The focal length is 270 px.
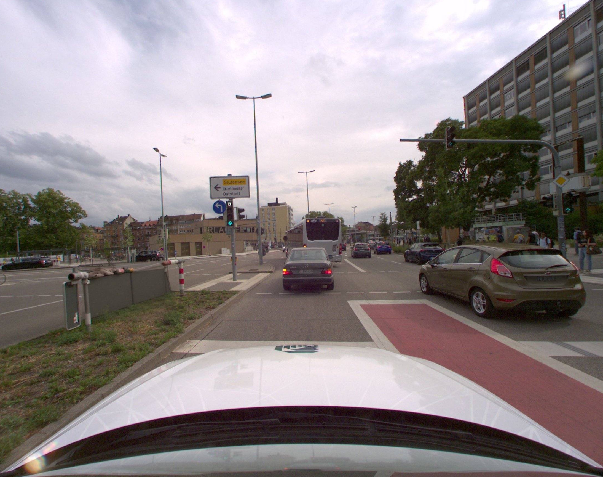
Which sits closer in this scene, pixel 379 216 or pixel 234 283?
pixel 234 283

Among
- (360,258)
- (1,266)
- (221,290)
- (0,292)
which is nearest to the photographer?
(221,290)

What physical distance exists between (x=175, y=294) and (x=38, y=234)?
307 feet

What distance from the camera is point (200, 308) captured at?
6237 mm

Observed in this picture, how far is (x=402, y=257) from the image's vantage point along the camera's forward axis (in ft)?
80.0

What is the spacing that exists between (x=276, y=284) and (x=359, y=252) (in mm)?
16428

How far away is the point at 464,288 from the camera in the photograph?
5.88m

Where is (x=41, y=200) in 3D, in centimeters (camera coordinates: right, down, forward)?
(-6874, -985, 6872)

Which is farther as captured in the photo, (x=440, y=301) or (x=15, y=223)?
(x=15, y=223)

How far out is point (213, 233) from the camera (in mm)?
58051

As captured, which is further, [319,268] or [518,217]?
[518,217]

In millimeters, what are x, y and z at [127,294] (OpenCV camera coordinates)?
(-3621, 1150, 5430)

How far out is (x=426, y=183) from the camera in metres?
42.4

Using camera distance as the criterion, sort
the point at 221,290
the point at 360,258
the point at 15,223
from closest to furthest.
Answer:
1. the point at 221,290
2. the point at 360,258
3. the point at 15,223

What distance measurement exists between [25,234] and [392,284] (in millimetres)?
94363

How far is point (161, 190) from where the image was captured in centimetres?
2977

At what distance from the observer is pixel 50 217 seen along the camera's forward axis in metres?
72.6

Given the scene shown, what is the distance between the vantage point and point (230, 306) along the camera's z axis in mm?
6662

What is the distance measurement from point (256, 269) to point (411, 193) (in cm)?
3993

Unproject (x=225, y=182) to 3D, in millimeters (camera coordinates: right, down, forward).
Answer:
(-3279, -2355, 11487)

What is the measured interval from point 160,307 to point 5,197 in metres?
103

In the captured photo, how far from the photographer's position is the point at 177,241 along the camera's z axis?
52981 millimetres

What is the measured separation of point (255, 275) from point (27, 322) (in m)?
8.81
